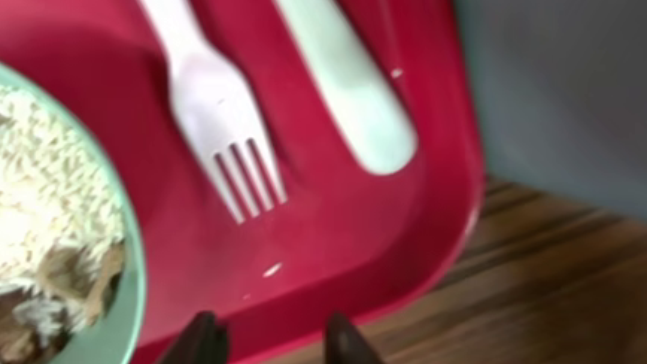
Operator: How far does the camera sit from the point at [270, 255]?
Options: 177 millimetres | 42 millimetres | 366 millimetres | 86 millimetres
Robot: 177 millimetres
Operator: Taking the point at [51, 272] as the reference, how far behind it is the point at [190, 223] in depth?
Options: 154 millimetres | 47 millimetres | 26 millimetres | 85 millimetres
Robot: 26 millimetres
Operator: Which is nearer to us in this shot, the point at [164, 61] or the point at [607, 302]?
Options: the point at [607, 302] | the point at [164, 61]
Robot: the point at [164, 61]
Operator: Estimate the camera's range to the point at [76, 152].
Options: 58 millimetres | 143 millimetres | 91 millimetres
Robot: 143 millimetres
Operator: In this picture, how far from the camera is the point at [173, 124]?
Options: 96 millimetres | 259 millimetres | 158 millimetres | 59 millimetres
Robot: 158 millimetres
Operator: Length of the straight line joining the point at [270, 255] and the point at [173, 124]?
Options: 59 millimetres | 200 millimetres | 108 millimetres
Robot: 59 millimetres
